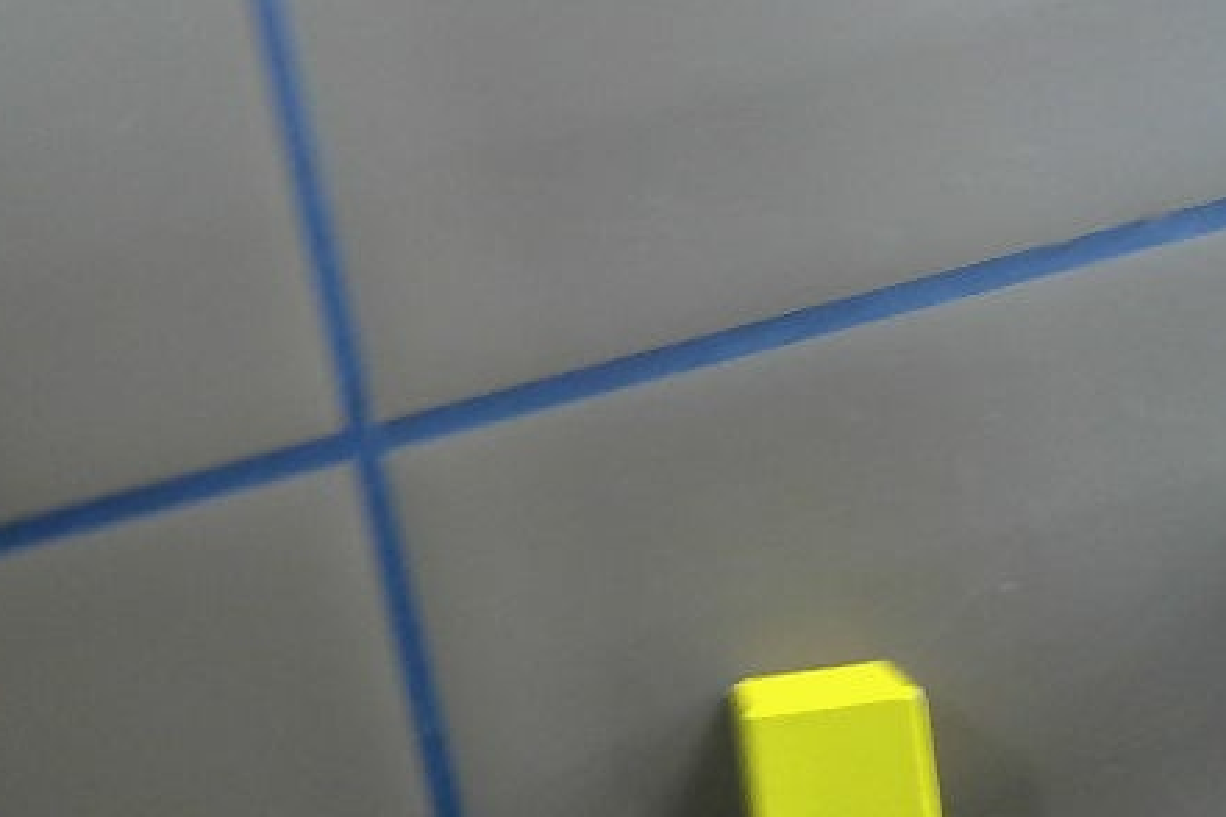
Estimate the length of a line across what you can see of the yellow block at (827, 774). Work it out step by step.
Actual size ≈ 5.2 cm
Edge pixels: (746, 787), (933, 758)
Apparent size = √((933 - 746)² + (787 - 758)²) = 189 px
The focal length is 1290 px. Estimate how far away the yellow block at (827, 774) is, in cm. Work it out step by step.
Depth = focal length · actual size / apparent size = 1290 · 5.2 / 189 = 35.5 cm
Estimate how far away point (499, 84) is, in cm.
42.8
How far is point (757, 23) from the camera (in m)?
0.429
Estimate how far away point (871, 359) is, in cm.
41.8
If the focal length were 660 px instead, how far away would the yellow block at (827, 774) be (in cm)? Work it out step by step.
Depth = focal length · actual size / apparent size = 660 · 5.2 / 189 = 18.2 cm
